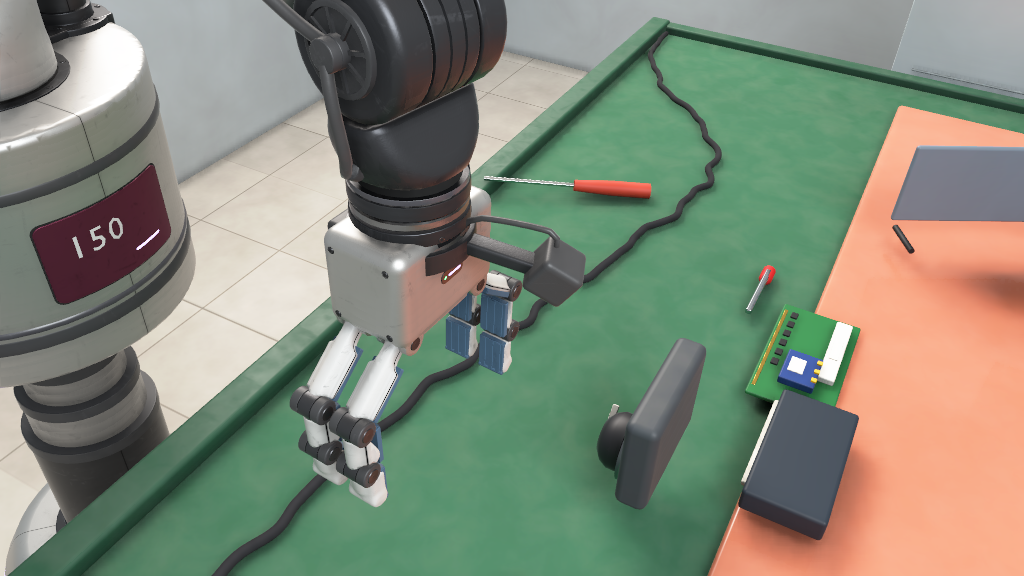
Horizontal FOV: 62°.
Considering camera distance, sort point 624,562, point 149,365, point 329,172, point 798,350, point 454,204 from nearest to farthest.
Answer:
1. point 454,204
2. point 624,562
3. point 798,350
4. point 149,365
5. point 329,172

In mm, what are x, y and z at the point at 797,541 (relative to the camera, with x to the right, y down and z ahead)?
(256, 228, 759)

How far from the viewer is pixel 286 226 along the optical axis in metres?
2.50

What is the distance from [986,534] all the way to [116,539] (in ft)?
2.57

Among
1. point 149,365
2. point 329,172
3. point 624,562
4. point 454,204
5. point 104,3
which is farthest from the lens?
point 329,172

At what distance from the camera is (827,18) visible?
287.1 centimetres

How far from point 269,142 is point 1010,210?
7.749ft

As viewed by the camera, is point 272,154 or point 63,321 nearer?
point 63,321

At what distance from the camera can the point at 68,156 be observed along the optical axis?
755 mm

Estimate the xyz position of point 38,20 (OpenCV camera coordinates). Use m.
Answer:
(-0.436, -0.246, 0.779)

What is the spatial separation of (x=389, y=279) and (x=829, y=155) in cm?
110.8

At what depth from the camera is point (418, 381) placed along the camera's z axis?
0.92 m

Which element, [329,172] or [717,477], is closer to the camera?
[717,477]

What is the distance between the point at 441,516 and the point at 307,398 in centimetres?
36.7

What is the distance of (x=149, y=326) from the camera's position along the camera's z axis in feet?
2.98

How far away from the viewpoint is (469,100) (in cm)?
41.4

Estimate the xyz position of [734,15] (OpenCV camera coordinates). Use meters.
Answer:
(0.794, -0.972, 3.016)

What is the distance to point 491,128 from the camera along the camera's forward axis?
3022 millimetres

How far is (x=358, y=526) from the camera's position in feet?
2.53

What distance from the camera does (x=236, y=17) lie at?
265.2 cm

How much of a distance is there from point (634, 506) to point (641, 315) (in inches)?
13.14

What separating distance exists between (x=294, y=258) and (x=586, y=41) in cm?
160.2

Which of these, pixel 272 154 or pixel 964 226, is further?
pixel 272 154
